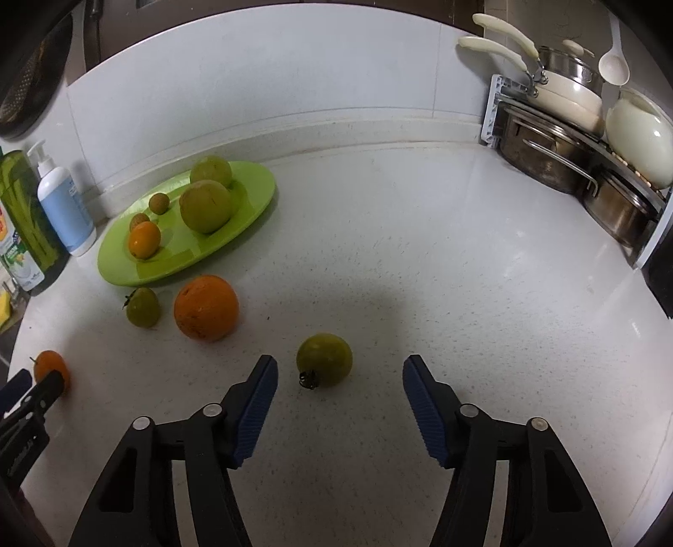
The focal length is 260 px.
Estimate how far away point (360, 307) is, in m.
0.169
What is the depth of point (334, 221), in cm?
23.2
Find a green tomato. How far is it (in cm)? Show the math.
Location: (323, 356)
Endpoints: (296, 364), (352, 355)
Apparent size = sqrt((352 - 296)**2 + (364 - 355)**2) = 57 px
True size ~ 2.8 cm
Distance = focal length * true size / apparent size = 260 * 2.8 / 57 = 12.8 cm
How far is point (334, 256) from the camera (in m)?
0.202
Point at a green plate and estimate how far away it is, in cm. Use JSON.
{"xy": [183, 248], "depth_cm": 20.8}
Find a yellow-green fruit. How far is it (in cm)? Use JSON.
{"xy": [206, 204], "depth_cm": 18.8}
